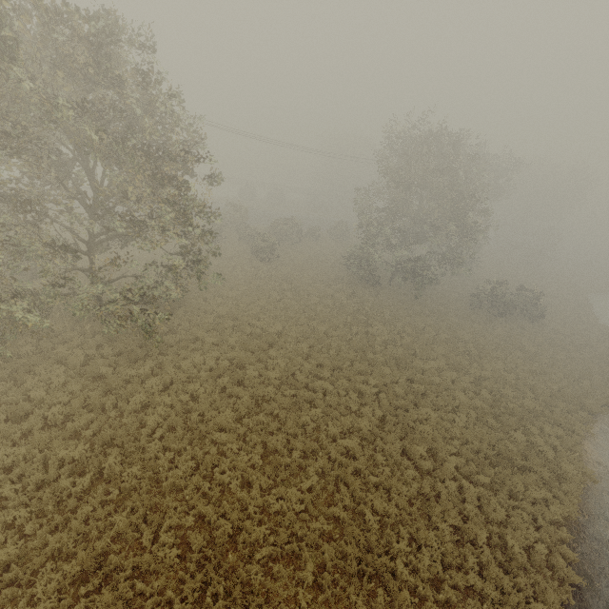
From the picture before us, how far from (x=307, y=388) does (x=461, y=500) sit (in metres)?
7.88

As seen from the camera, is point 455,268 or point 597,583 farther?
point 455,268

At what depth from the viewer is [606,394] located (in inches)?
816

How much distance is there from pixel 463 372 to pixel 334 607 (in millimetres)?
15715

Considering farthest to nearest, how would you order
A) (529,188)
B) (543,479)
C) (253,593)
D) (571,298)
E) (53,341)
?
(529,188), (571,298), (53,341), (543,479), (253,593)

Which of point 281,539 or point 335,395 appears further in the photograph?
point 335,395

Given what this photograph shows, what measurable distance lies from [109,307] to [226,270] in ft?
42.8

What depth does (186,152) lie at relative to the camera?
11781 mm

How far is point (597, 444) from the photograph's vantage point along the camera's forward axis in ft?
54.7

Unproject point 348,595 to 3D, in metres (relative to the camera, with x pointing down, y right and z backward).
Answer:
(8.38, 1.28, -8.78)

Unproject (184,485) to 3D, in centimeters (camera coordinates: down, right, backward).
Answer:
(620, -412, -1041)

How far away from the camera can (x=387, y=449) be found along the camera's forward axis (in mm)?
13211

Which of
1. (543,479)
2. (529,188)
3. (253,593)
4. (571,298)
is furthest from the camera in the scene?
(529,188)

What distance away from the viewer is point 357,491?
36.4 feet

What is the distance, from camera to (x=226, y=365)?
15781mm

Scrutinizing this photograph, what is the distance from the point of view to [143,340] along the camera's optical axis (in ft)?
53.1

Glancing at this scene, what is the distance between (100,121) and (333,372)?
15.7 metres

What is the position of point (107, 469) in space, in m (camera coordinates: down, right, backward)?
(5.45, -6.51, -10.05)

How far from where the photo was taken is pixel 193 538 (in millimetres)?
9242

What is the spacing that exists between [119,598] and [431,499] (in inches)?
410

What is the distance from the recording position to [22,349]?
13.8 metres

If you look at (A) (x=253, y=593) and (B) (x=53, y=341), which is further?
(B) (x=53, y=341)
